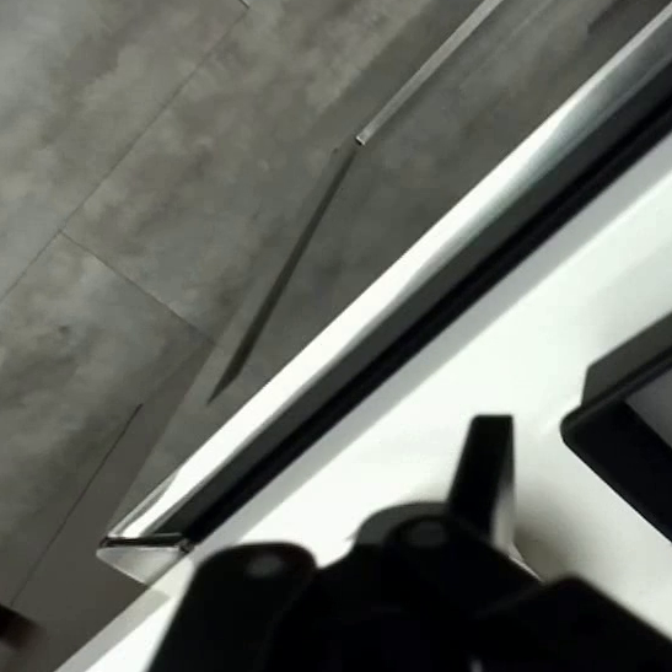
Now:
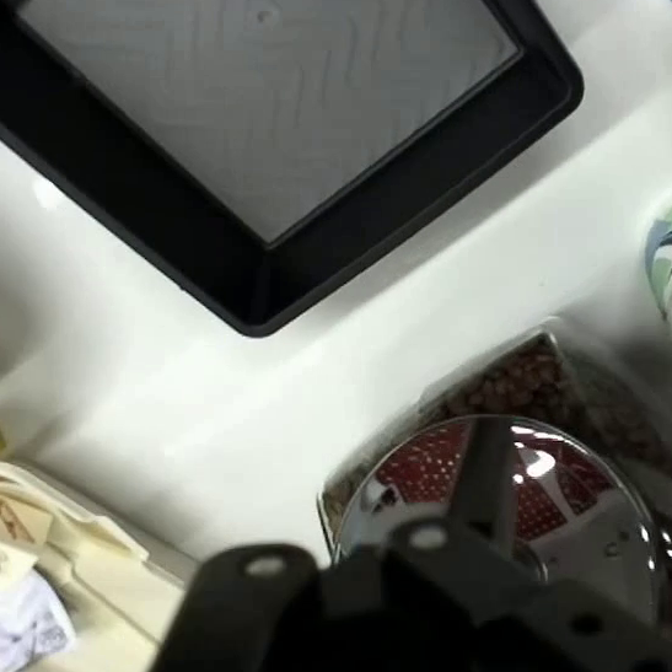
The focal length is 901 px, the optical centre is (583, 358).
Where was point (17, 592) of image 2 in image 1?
out of view
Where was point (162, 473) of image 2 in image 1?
hidden
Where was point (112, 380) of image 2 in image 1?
hidden
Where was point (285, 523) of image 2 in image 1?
out of view
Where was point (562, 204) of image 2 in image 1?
out of view
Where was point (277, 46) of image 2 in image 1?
out of view
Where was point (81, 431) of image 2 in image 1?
hidden
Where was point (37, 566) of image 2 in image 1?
out of view
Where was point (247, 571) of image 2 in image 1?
on the gripper
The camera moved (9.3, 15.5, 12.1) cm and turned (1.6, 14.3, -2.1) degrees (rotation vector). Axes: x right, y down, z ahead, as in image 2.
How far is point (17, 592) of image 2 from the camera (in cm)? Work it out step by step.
Match in image 1: out of view, so can't triangulate
Depth by eye ≈ 45.0 cm
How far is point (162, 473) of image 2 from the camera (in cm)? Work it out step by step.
Match in image 1: hidden, so can't triangulate
Depth by eye ≈ 45.0 cm
